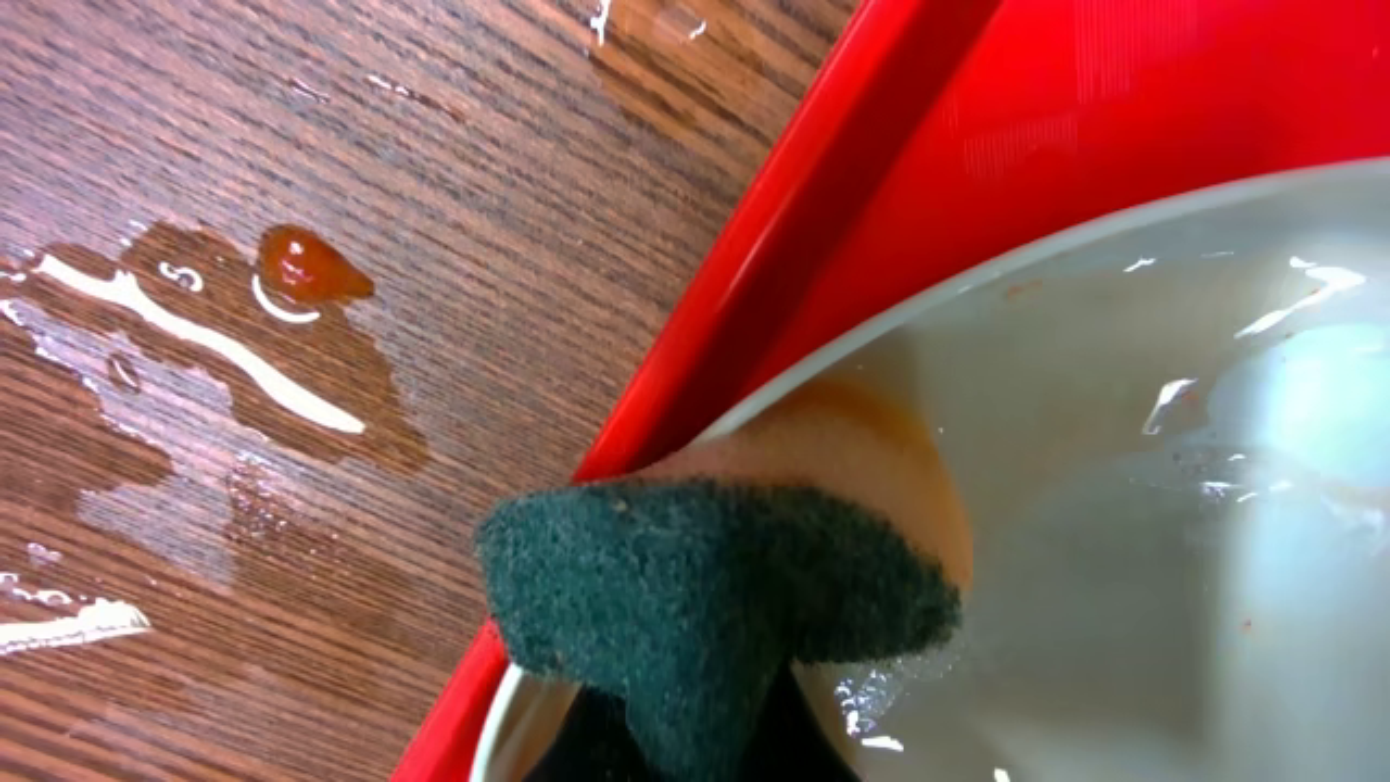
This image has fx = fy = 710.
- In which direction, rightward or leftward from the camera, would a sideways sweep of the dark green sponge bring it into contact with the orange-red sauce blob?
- Leftward.
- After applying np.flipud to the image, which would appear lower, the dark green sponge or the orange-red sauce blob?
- The orange-red sauce blob.
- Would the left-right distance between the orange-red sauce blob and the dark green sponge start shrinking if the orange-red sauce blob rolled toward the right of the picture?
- Yes.
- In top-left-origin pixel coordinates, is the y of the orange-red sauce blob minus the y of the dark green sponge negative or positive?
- Negative.
